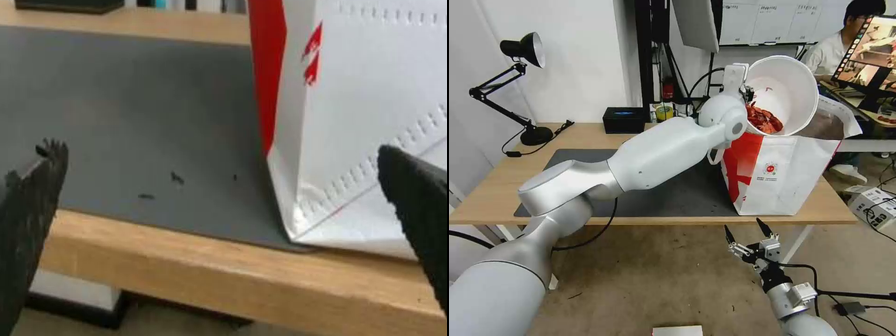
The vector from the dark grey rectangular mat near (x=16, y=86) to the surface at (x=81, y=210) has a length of 0.23 metres.
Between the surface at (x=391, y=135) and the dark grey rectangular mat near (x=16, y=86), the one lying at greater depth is the dark grey rectangular mat near (x=16, y=86).
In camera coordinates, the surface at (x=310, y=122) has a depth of 0.21 metres.
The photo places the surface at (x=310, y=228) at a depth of 0.23 metres.
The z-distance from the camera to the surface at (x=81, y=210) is 0.24 metres.
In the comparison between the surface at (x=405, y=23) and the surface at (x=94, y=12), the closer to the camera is the surface at (x=405, y=23).
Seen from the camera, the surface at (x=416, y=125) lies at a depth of 0.20 metres.
